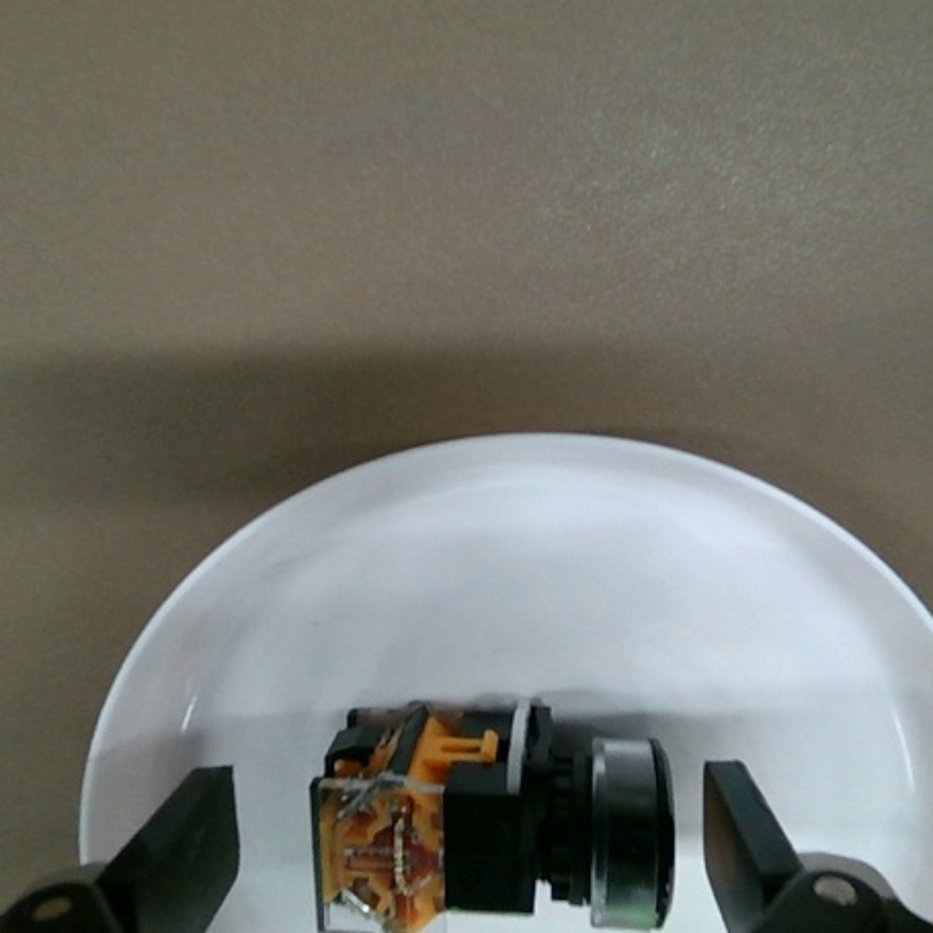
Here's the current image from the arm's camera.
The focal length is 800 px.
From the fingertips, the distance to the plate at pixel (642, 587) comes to 5 centimeters.
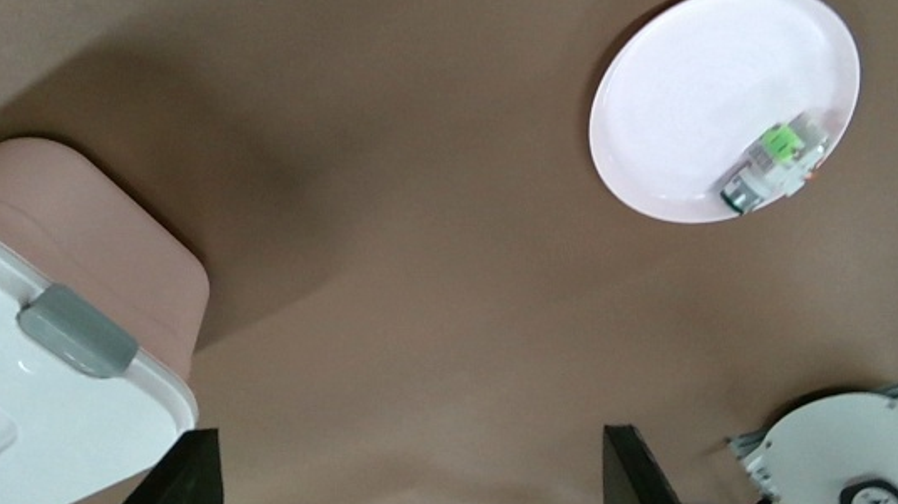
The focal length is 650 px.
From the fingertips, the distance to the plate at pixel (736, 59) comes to 38 centimeters.
